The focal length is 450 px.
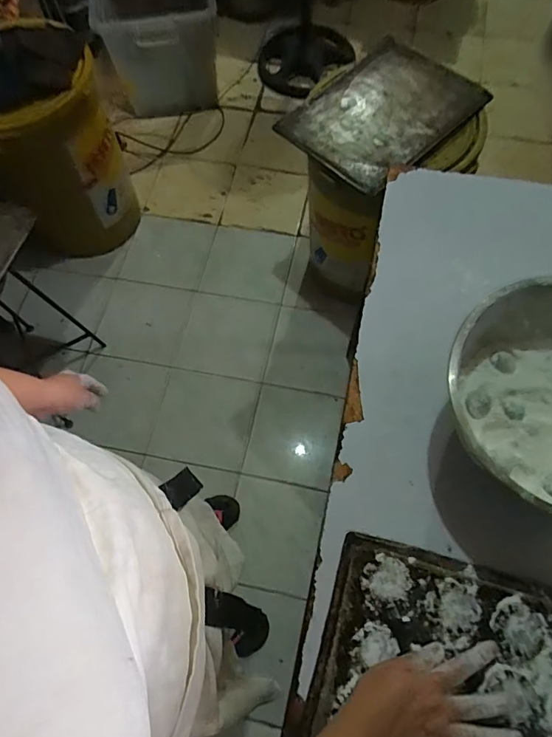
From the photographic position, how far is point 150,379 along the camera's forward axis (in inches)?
59.10

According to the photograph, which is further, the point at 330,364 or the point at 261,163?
the point at 261,163

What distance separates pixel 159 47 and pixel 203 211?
0.54 metres

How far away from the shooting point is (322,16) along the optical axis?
234.1 centimetres

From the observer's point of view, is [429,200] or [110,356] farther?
[110,356]

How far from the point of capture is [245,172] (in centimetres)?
177.1

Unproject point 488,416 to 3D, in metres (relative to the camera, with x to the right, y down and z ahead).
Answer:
(0.282, 0.066, 0.597)

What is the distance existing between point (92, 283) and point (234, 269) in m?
0.49

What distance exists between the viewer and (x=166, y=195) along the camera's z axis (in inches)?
68.61

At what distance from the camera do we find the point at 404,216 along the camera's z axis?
81.5 cm

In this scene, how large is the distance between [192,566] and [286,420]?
1.14 m

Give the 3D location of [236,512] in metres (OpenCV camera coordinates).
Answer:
(-0.114, 0.418, 1.273)

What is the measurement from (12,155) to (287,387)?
103.1 cm

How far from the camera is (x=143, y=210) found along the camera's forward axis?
1.72 metres

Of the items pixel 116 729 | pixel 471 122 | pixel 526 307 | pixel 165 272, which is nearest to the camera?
pixel 116 729

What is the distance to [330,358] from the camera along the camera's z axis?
1458 millimetres

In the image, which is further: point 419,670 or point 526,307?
point 526,307

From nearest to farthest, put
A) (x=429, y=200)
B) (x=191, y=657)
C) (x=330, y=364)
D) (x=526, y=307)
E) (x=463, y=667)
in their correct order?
(x=191, y=657)
(x=463, y=667)
(x=526, y=307)
(x=429, y=200)
(x=330, y=364)

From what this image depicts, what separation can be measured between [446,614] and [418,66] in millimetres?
1334

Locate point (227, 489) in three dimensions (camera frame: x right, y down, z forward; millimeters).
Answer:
(-143, 363, 1316)

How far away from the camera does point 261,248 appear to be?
66.11 inches

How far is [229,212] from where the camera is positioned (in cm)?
173.0

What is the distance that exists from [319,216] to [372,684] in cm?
113.0
